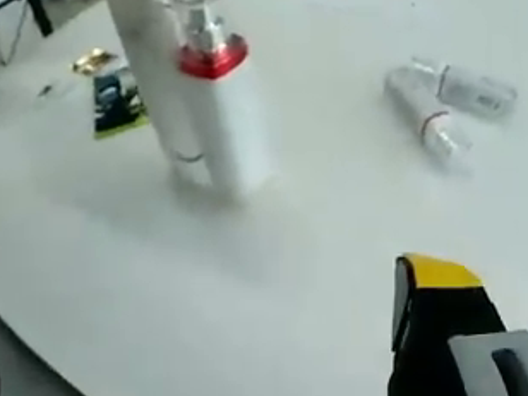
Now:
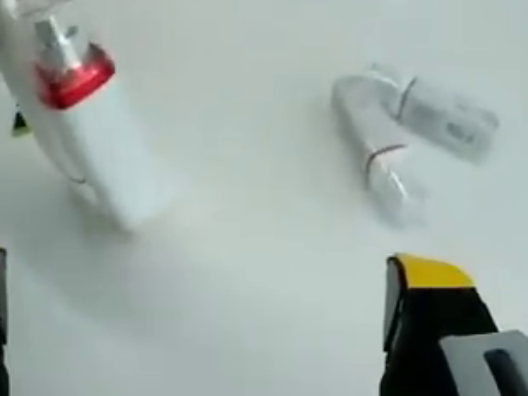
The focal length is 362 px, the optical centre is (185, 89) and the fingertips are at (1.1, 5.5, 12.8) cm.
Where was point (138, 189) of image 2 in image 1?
[251, 161]
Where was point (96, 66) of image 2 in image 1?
[235, 49]
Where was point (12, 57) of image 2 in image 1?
[156, 42]
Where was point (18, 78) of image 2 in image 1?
[153, 62]
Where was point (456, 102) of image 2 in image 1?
[484, 79]
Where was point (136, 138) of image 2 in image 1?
[255, 112]
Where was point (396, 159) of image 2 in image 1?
[444, 123]
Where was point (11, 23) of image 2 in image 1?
[161, 10]
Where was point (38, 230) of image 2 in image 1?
[136, 210]
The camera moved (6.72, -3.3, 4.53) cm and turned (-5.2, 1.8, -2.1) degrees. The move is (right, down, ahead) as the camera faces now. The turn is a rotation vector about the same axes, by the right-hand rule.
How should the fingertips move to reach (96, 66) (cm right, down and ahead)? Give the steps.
Match in image 1: (235, 49)
Lens distortion: small
Without the rotation = (235, 49) rotated by (5.2, -1.8, 2.1) degrees = (226, 17)
Shift in x = 226 - 96 = 130 px
Pixels from centre = 226 - 185 = 41 px
Depth = (focal length × move right - pixels from centre × move ahead) / shift = (362 × 6.72 - 41 × 4.53) / 130 = (2432.64 - 185.73) / 130 = 2246.91 / 130 = 17.3 cm
Right of the camera = (x - centre x) × depth / focal length = (96 - 185) × 17.3 / 362 = -4.3 cm
Down from the camera = (y - centre y) × depth / focal length = (66 - 89) × 17.3 / 362 = -1.1 cm
From the fingertips = (right, down, depth) - fingertips = (-4.3, -1.1, 17.3) - (1.1, 5.5, 12.8) = (-5.4, -6.6, 4.5) cm
Would the fingertips close on that exact spot? no
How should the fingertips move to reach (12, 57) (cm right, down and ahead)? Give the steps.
Match in image 1: (156, 42)
Lens distortion: too large to triangulate
Estimated depth ≈ 18.0 cm
Right of the camera ≈ -9.4 cm
Down from the camera ≈ -1.7 cm
From the fingertips = (right, down, depth) - fingertips = (-9.4, -1.7, 18.0) - (1.1, 5.5, 12.8) = (-10.5, -7.2, 5.2) cm
Would the fingertips close on that exact spot? no
